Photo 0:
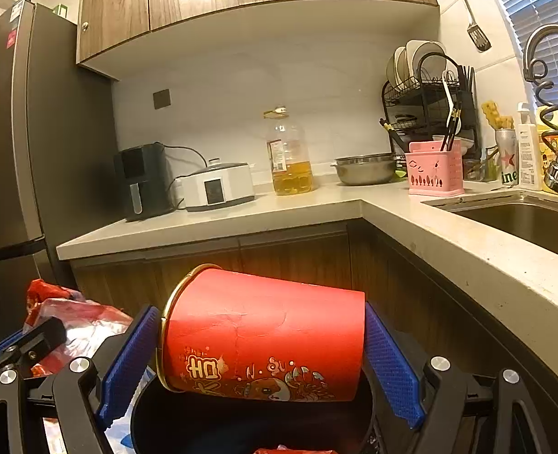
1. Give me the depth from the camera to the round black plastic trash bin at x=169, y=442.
I'd estimate 9.0 in.
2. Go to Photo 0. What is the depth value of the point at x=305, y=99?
Maybe 46.7 in.
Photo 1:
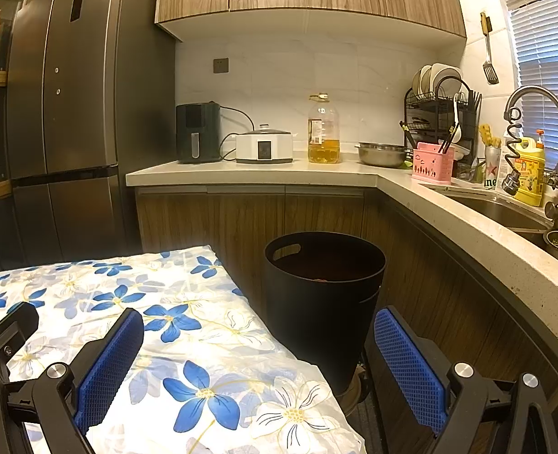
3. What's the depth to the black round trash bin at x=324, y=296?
I'd say 15.9 in.
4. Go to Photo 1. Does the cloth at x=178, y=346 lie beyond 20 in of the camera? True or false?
False.
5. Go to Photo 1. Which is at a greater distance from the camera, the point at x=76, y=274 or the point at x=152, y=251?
The point at x=152, y=251 sits farther back.
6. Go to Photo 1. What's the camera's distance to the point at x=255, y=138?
It's 46.6 in away.
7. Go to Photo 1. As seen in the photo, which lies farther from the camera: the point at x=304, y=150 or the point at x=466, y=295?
I think the point at x=304, y=150.
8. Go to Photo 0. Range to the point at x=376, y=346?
The camera is 3.7 in from the point at x=376, y=346.
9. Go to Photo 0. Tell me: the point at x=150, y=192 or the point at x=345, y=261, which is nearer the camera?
Going with the point at x=345, y=261.
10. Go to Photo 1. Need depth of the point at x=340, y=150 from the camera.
Looks like 58.7 in.
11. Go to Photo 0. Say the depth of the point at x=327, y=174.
Maybe 49.1 in.
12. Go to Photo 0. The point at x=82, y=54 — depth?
Looks like 31.2 in.
